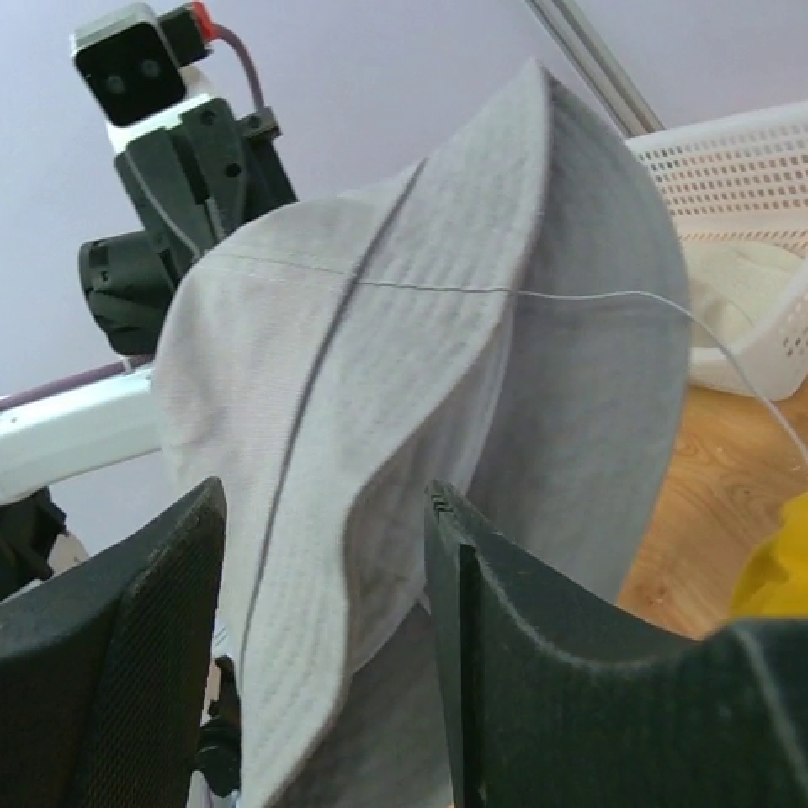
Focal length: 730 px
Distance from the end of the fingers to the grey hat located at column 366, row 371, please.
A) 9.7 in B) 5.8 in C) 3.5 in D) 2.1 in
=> D
